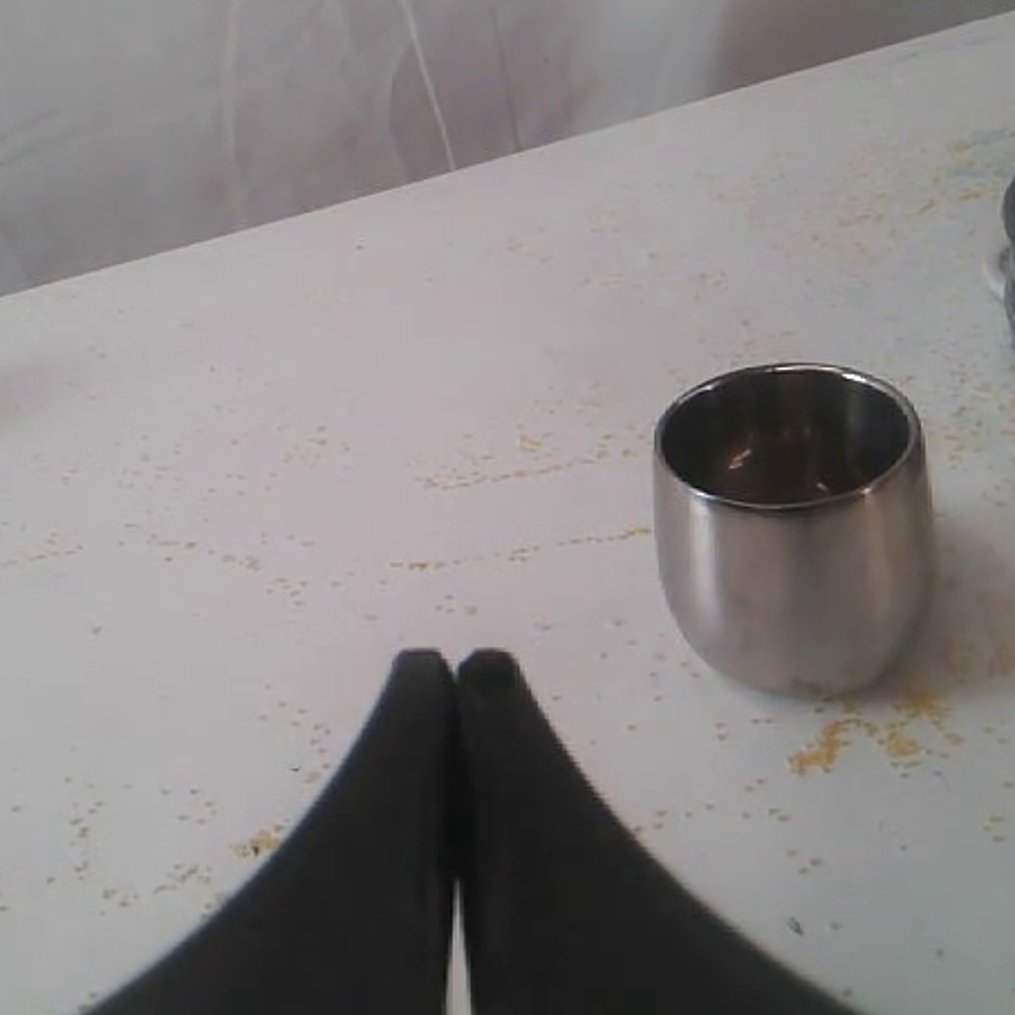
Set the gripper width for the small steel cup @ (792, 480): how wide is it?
70 mm
